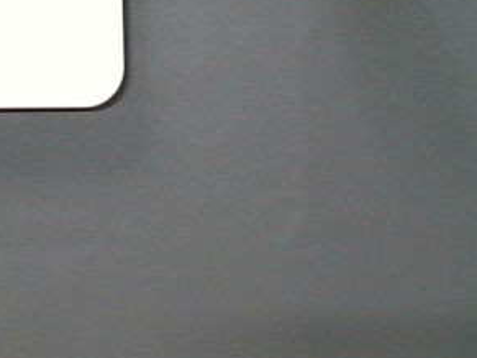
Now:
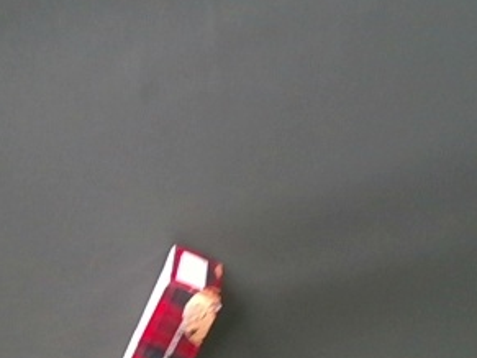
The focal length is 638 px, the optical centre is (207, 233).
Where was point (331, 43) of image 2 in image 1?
[114, 254]
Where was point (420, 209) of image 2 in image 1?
out of view
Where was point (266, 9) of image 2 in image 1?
[68, 216]
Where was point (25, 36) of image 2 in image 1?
out of view
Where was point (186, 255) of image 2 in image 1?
out of view
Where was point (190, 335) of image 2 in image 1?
out of view
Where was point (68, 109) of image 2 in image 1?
out of view
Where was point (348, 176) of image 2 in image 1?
out of view
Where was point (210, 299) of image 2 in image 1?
out of view
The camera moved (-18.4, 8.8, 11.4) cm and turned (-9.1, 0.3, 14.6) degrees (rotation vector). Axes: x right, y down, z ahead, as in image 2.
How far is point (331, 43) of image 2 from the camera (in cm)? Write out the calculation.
Match in image 1: (114, 254)
Lens distortion: small
Corrected for the turn = (114, 254) rotated by (9.1, -0.3, -14.6) degrees = (106, 177)
Parallax in x = 106 - 331 = -225 px
Pixels from centre = 106 - 207 = -101 px
Depth = (focal length * move right - pixels from centre * move ahead) / parallax = (638 * (-18.4) - (-101) * 11.4) / (-225) = (-11739.2 - (-1151.4)) / (-225) = -10587.8 / (-225) = 47.1 cm
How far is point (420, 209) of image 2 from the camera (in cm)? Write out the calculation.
Match in image 1: out of view, so can't triangulate
Depth ~ 50.6 cm
